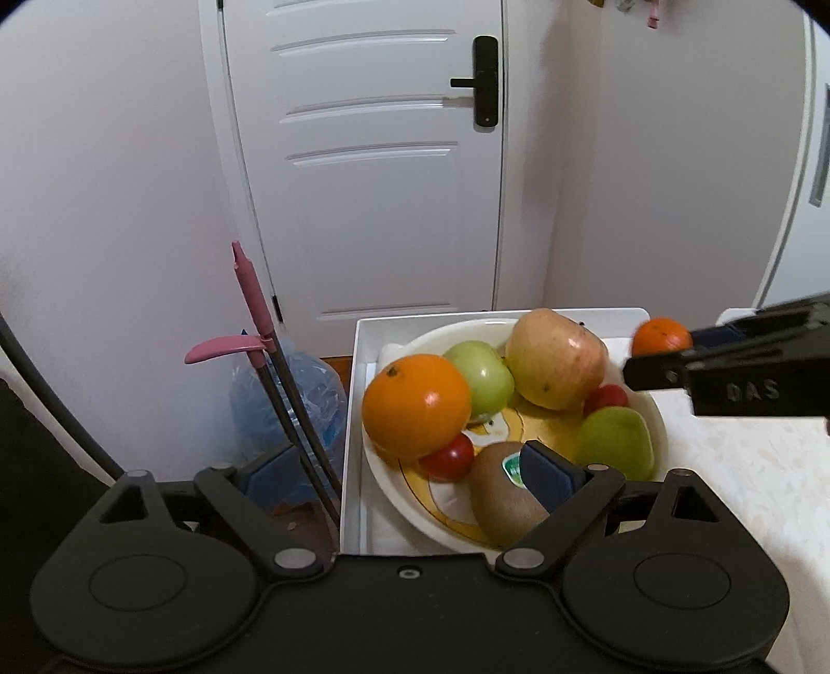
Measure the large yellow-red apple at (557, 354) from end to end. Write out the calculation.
True size ≈ 6.2 cm
Endpoints: (532, 404), (575, 321)
Size in pixels = sqrt((575 - 532)^2 + (404 - 321)^2) = 93 px
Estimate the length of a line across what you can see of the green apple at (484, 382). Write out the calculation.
True size ≈ 5.1 cm
Endpoints: (467, 340), (497, 412)
Size in pixels = sqrt((497 - 467)^2 + (412 - 340)^2) = 78 px
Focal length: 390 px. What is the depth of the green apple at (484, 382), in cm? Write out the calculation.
Depth = focal length * true size / size in pixels = 390 * 5.1 / 78 = 25.5 cm
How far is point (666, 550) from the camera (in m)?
0.054
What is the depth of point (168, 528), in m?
0.061
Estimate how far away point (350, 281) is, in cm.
126.3
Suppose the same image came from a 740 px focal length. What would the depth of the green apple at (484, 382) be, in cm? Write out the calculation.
Depth = focal length * true size / size in pixels = 740 * 5.1 / 78 = 48.4 cm
